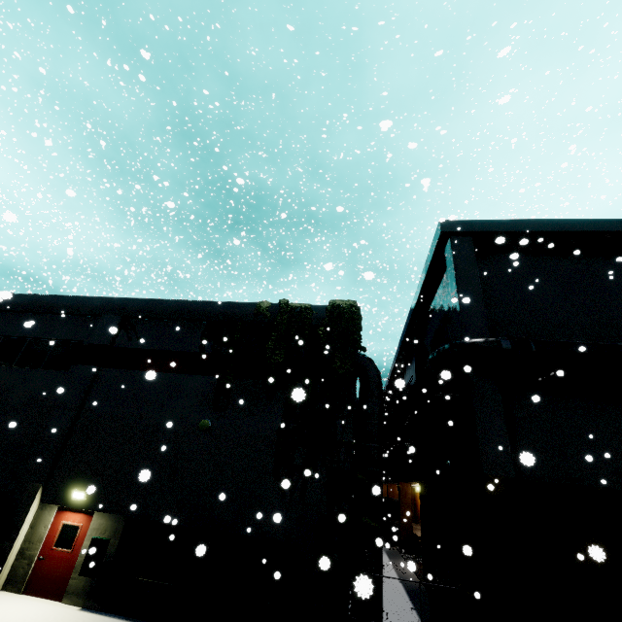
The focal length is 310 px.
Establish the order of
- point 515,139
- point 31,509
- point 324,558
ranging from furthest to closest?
point 31,509, point 515,139, point 324,558

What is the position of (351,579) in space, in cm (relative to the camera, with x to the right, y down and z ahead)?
(116, 772, 893)

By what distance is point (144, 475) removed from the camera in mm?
4930

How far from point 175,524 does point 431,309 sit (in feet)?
56.0

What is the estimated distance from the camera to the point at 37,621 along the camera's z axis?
27.8ft

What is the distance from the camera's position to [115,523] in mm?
10547

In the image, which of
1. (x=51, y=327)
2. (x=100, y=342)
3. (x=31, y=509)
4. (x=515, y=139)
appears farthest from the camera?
(x=51, y=327)

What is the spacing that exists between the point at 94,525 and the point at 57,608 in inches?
81.6

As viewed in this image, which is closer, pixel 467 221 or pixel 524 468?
pixel 524 468

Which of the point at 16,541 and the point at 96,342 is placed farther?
the point at 96,342

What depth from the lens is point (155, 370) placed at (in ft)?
43.2

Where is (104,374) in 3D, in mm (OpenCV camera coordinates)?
(-8866, 2733, 13352)

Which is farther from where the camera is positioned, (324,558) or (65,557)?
(65,557)

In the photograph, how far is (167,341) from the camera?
1380 cm

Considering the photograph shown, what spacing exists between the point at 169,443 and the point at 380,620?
8.95 m

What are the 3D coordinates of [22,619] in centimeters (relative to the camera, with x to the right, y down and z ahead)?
(-786, 842, 848)

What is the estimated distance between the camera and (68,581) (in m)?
9.93

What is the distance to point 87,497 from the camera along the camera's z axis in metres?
11.0

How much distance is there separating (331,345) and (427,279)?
8267 millimetres

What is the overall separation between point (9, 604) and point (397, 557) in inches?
924

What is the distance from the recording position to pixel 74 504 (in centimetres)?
1098

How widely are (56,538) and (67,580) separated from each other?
4.52 feet

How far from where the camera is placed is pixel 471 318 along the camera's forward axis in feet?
41.2
